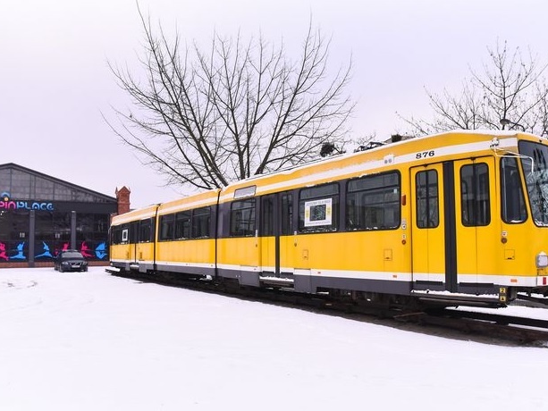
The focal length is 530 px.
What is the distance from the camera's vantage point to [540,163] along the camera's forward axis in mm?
8678

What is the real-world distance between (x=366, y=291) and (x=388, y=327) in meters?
1.06

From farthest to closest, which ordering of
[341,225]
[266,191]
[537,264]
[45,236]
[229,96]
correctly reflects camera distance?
[45,236], [229,96], [266,191], [341,225], [537,264]

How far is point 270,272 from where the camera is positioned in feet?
44.4

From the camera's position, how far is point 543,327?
8.54 metres

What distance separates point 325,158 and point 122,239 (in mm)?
18778

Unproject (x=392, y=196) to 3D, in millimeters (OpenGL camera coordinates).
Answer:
(2211, 175, -9776)

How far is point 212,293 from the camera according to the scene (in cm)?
1689

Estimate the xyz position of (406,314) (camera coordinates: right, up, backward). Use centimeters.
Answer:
(246, -202, -979)

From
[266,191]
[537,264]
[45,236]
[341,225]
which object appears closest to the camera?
[537,264]

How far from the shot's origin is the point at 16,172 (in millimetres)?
40531

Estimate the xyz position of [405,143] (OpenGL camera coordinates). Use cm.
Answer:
(242, 114, -967)

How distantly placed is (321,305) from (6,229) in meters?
34.9

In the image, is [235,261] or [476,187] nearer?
[476,187]

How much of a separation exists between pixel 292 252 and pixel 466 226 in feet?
16.5

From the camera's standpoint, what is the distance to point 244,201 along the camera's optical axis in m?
15.0

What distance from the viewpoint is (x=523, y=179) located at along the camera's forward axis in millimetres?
8268

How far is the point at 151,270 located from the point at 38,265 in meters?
21.2

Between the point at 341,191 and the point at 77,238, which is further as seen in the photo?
the point at 77,238

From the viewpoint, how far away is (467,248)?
844cm

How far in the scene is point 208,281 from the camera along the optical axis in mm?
19492

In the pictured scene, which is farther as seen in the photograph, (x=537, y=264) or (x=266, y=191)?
(x=266, y=191)

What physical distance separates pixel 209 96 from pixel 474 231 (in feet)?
63.9
